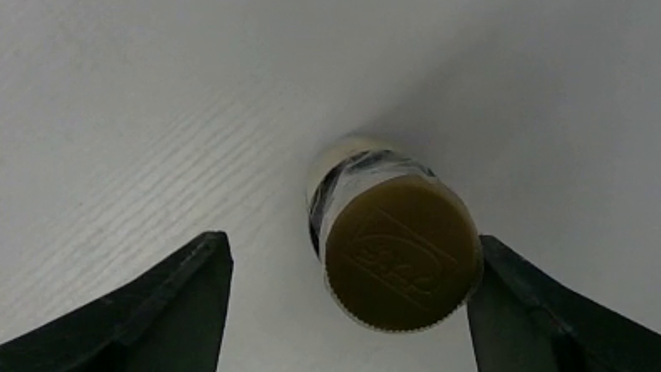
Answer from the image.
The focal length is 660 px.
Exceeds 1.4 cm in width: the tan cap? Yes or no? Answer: yes
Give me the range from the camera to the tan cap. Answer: ~11.6 cm
